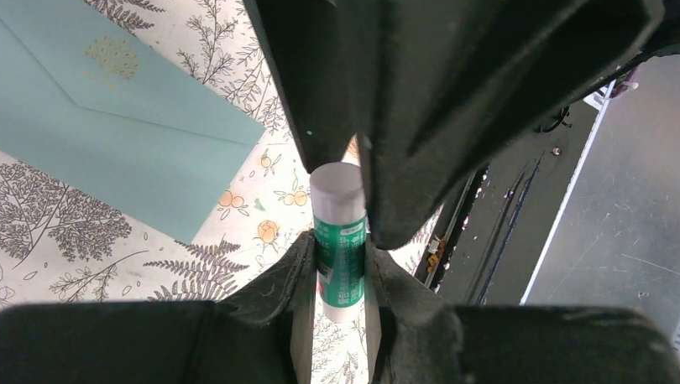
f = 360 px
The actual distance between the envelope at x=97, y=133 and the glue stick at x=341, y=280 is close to 0.22m.
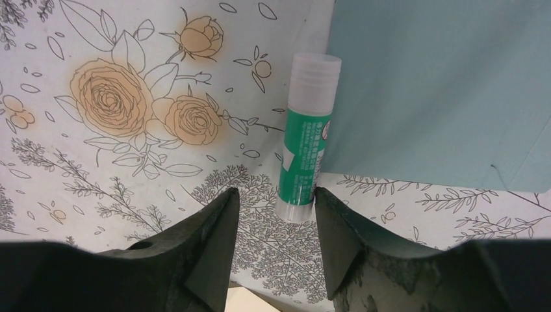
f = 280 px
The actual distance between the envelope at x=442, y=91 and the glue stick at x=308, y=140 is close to 0.07m.
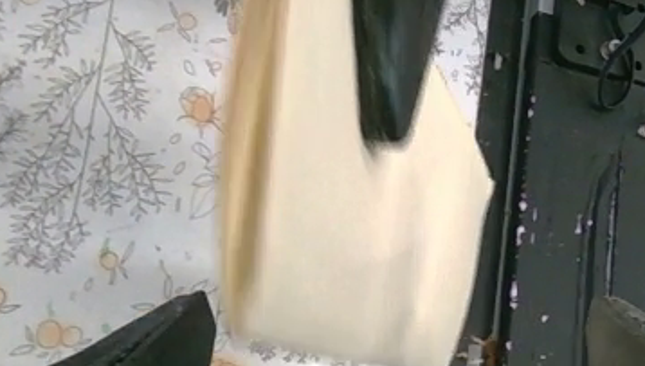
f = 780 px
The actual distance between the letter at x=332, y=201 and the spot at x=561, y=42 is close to 0.39m.
